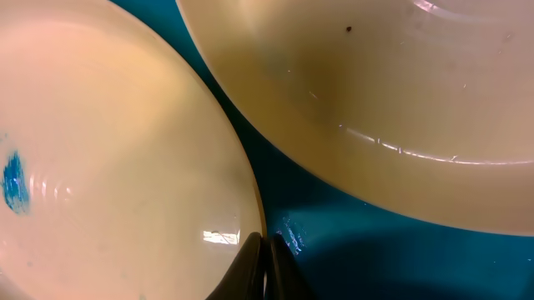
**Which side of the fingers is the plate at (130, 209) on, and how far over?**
That's 6.2 centimeters to the left.

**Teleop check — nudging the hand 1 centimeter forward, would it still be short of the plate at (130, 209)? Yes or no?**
Yes.

